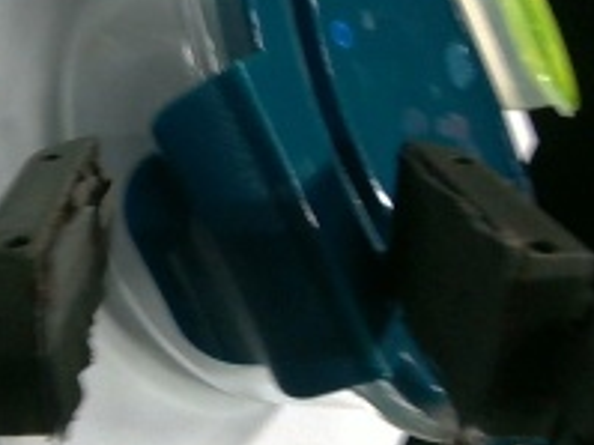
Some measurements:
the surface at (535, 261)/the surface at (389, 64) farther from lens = The surface at (389, 64)
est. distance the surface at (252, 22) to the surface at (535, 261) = 0.053 meters
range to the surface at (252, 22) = 0.098 meters
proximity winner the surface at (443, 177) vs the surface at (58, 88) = The surface at (443, 177)
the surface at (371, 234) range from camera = 0.106 meters
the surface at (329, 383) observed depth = 0.101 meters
